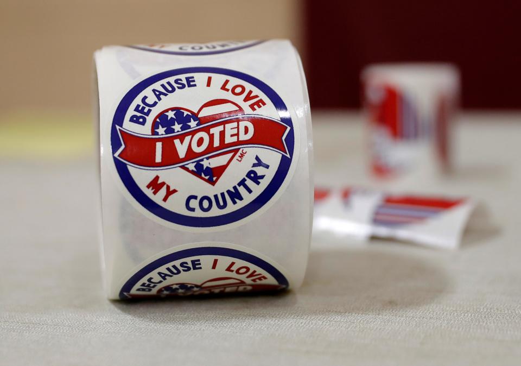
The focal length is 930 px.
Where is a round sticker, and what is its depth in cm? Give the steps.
Pixel: (203, 147)
Opposite edges: (112, 144), (297, 150)
Apparent span = sqrt((297 - 112)^2 + (150 - 144)^2) = 185 px
Actual span ≈ 5.2 cm
Depth = focal length * actual span / apparent span = 930 * 5.2 / 185 = 26.1 cm
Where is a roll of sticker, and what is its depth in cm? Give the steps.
Pixel: (203, 168)
Opposite edges: (203, 44), (205, 294)
Apparent span = sqrt((205 - 203)^2 + (294 - 44)^2) = 250 px
Actual span ≈ 7.1 cm
Depth = focal length * actual span / apparent span = 930 * 7.1 / 250 = 26.4 cm
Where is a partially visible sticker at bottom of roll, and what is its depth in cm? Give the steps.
Pixel: (203, 273)
Opposite edges: (122, 286), (280, 268)
Apparent span = sqrt((280 - 122)^2 + (286 - 268)^2) = 159 px
Actual span ≈ 4.6 cm
Depth = focal length * actual span / apparent span = 930 * 4.6 / 159 = 26.9 cm
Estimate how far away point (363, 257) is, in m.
0.33
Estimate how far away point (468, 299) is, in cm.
28.3
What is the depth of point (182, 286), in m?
0.27
